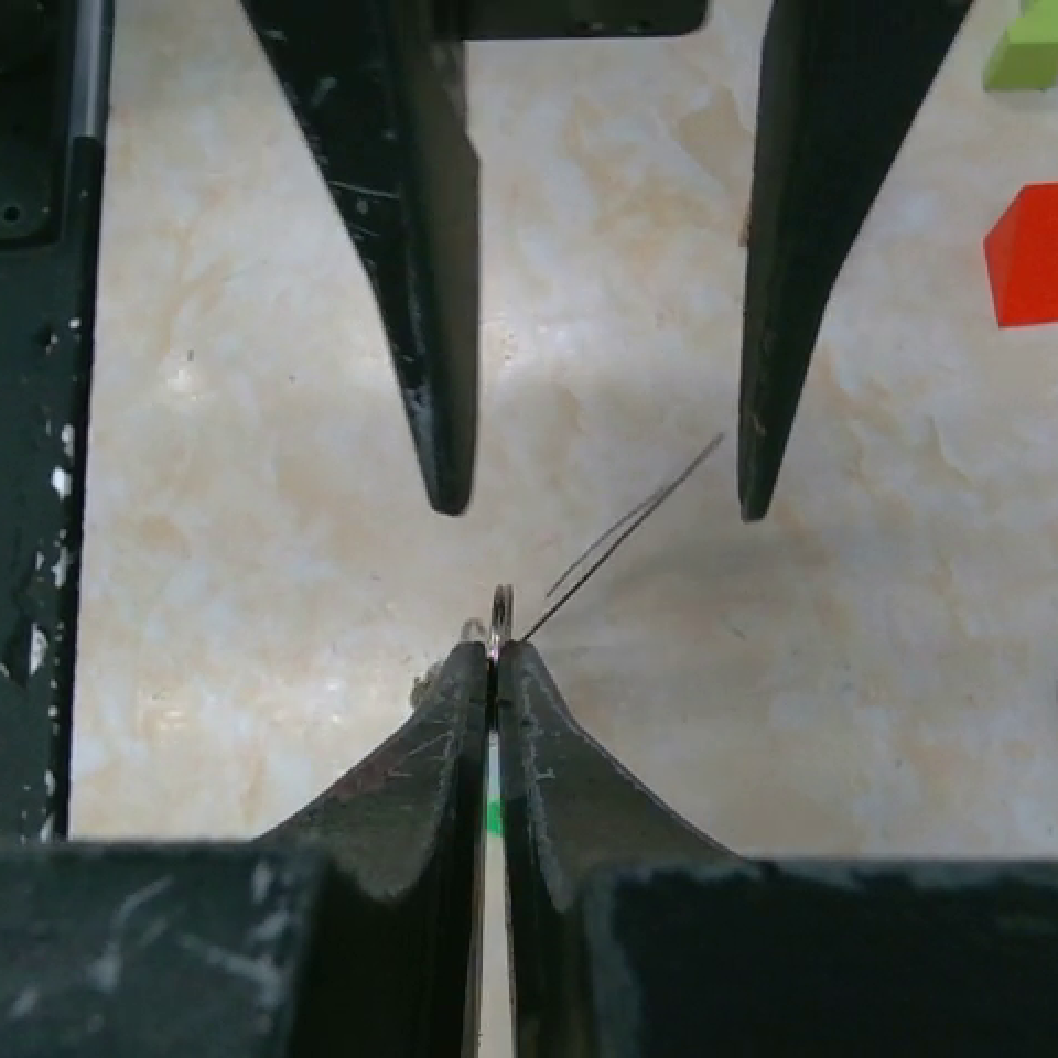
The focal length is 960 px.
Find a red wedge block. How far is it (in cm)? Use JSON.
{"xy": [1039, 236], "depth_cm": 31.9}
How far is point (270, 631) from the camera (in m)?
0.33
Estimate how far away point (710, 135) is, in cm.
36.3
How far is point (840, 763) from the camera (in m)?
0.31
